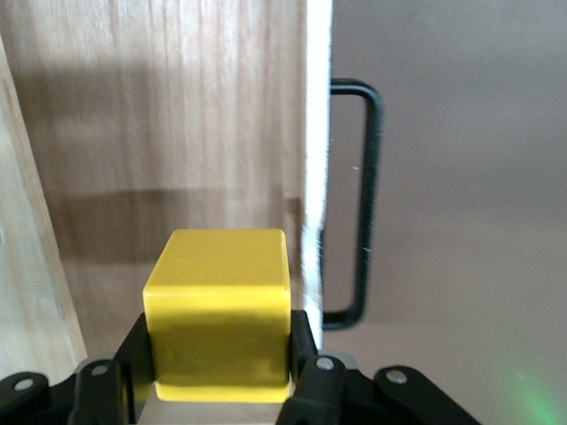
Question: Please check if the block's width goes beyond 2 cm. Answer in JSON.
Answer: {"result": true}

